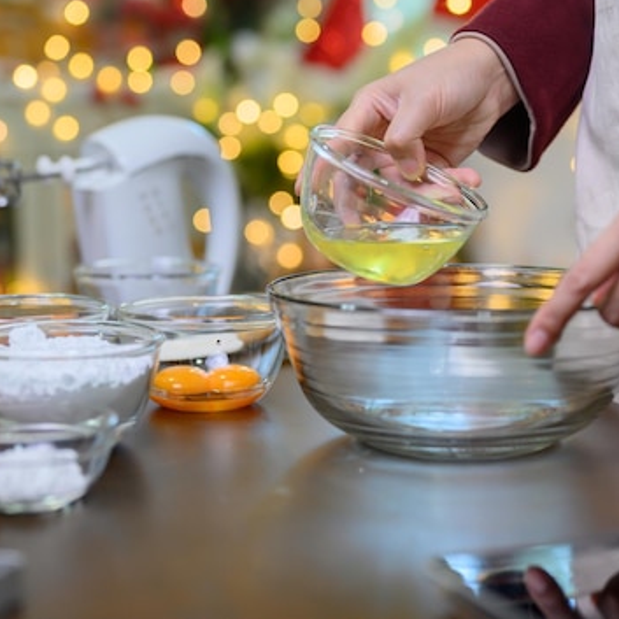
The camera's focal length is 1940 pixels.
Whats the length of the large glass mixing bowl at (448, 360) 20.4 centimeters
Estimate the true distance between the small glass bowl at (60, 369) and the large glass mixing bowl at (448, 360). 23.5 centimeters
